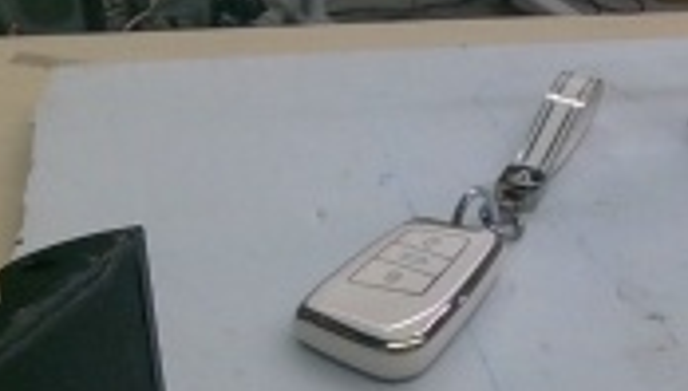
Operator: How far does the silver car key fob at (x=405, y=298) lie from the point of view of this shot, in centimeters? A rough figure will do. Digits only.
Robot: 25
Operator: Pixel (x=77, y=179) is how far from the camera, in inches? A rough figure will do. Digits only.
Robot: 13
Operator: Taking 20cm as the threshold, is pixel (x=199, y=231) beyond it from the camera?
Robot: yes
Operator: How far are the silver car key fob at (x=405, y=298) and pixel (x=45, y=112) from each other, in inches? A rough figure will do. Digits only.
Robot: 8
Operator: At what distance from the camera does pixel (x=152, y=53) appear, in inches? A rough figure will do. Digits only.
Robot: 18
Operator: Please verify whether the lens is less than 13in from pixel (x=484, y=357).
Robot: yes
